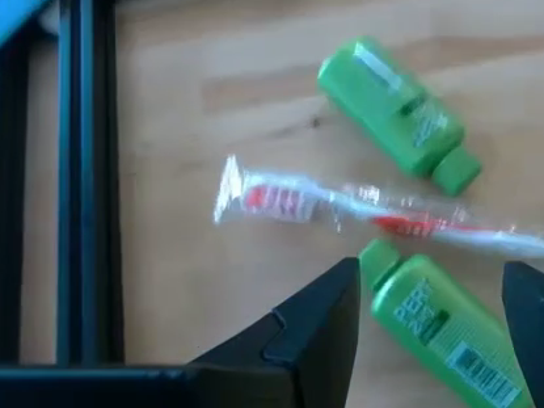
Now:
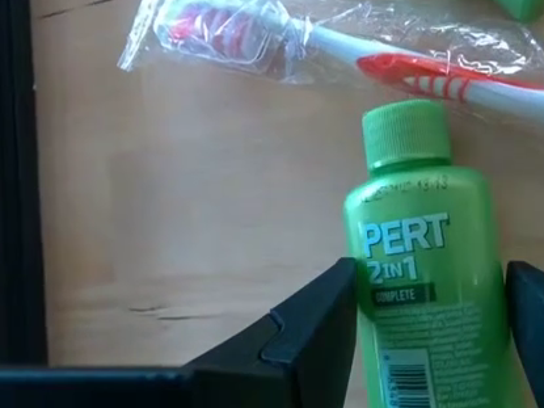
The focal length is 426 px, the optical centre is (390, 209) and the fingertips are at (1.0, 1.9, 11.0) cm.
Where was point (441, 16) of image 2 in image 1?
[411, 194]
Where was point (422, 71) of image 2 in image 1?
[407, 224]
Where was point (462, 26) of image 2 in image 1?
[424, 200]
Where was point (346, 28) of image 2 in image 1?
[360, 201]
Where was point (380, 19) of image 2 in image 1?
[379, 196]
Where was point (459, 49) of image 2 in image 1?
[425, 212]
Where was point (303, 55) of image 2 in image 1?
[334, 216]
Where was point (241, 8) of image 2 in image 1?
[296, 190]
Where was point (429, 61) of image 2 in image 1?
[409, 218]
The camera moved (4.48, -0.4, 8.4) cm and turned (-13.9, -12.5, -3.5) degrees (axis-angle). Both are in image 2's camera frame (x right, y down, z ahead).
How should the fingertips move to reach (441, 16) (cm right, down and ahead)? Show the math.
In image 1: (411, 194)
Lens distortion: small
With the camera's turn undone = (411, 194) rotated by (13.9, 12.5, 3.5) degrees = (514, 89)
Parallax in x = 514 - 441 = 73 px
Pixels from centre = 514 - 390 = 124 px
Depth = (focal length * move right - pixels from centre * move ahead) / parallax = (426 * 4.48 - 124 * 8.4) / 73 = (1908.48 - 1041.6) / 73 = 866.88 / 73 = 11.9 cm
Right of the camera = (x - centre x) * depth / focal length = (441 - 390) * 11.9 / 426 = 1.4 cm
Down from the camera = (y - centre y) * depth / focal length = (16 - 209) * 11.9 / 426 = -5.4 cm
From the fingertips = (right, down, depth) - fingertips = (1.4, -5.4, 11.9) - (1.0, 1.9, 11.0) = (0.4, -7.3, 0.9) cm
Between the fingers? no
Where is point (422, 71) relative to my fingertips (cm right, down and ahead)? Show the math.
In image 1: (407, 224)
Lens distortion: small
With the camera's turn undone = (407, 224) rotated by (13.9, 12.5, 3.5) degrees = (507, 122)
Parallax in x = 507 - 422 = 85 px
Pixels from centre = 507 - 390 = 117 px
Depth = (focal length * move right - pixels from centre * move ahead) / parallax = (426 * 4.48 - 117 * 8.4) / 85 = (1908.48 - 982.8) / 85 = 925.68 / 85 = 10.9 cm
Right of the camera = (x - centre x) * depth / focal length = (422 - 390) * 10.9 / 426 = 0.8 cm
Down from the camera = (y - centre y) * depth / focal length = (71 - 209) * 10.9 / 426 = -3.5 cm
From the fingertips = (right, down, depth) - fingertips = (0.8, -3.5, 10.9) - (1.0, 1.9, 11.0) = (-0.2, -5.4, -0.1) cm
Between the fingers? no
